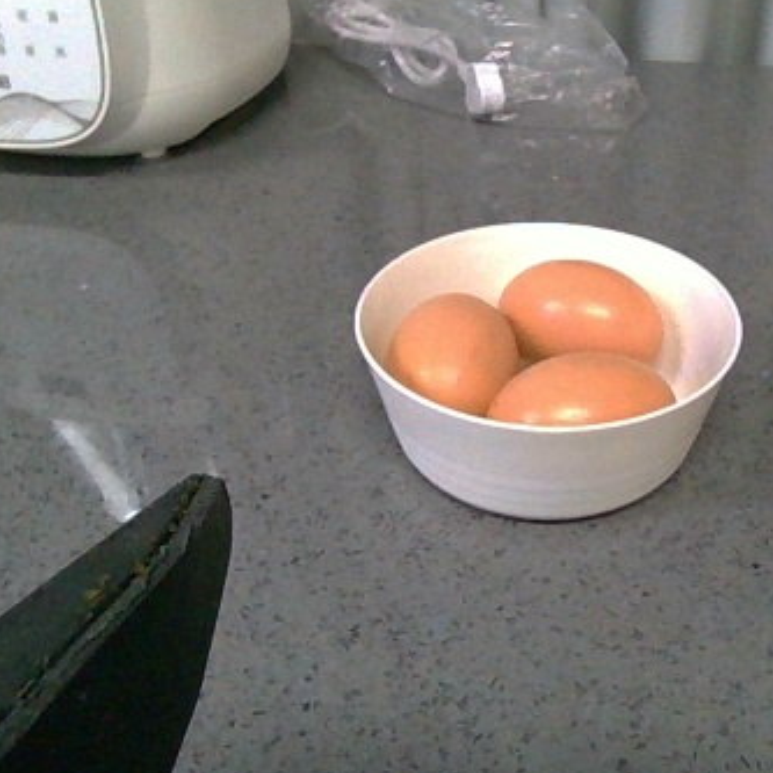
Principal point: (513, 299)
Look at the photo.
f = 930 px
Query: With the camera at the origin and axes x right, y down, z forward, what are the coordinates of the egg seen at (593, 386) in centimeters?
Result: [2.2, 2.4, 25.7]
